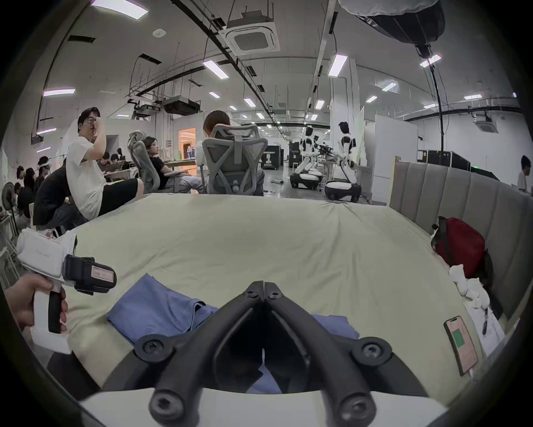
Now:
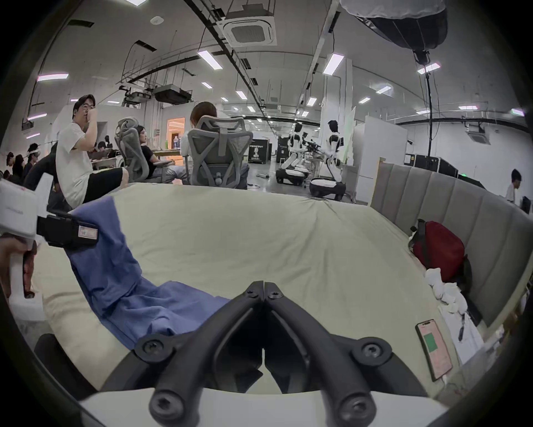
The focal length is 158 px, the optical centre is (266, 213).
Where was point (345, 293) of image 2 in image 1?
[376, 296]
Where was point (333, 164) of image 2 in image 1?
[347, 165]
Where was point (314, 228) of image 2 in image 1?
[338, 232]
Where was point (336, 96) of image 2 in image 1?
[343, 97]
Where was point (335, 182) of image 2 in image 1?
[350, 184]
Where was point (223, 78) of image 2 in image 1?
[230, 87]
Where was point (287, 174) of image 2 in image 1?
[302, 178]
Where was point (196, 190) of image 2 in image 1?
[213, 199]
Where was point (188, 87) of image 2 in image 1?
[196, 98]
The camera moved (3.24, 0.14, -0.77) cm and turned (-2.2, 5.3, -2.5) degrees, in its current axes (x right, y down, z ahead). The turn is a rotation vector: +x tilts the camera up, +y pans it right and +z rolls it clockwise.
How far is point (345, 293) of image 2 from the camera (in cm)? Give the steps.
Match in image 1: (376, 296)
Lens distortion: too large to triangulate
Depth ≈ 31.2 cm
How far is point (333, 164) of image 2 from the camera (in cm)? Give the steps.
Match in image 1: (347, 165)
Lens distortion: too large to triangulate
Depth ≈ 276.1 cm
